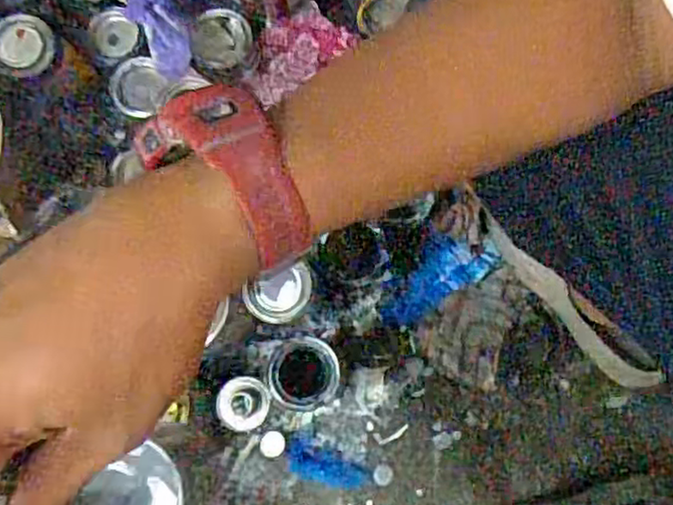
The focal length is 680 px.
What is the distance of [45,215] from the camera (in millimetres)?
734

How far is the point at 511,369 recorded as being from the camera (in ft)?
2.608

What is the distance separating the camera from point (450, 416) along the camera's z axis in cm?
80.0

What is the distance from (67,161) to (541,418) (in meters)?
0.599

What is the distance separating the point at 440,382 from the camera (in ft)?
2.646

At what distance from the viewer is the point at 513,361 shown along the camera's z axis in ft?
2.609

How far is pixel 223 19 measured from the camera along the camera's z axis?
31.19 inches

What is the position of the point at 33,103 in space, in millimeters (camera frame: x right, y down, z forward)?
(-316, -161, 774)

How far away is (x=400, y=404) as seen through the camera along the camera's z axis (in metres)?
0.808

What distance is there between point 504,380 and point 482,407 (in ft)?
0.136

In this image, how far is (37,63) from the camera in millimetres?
783

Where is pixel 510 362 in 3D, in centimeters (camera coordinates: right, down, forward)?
(21.2, 13.0, 79.6)

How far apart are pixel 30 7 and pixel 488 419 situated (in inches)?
28.24

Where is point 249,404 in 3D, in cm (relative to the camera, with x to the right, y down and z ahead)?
(-8.1, 15.3, 72.0)

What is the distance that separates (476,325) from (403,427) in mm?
146

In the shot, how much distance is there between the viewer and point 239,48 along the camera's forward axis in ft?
2.592
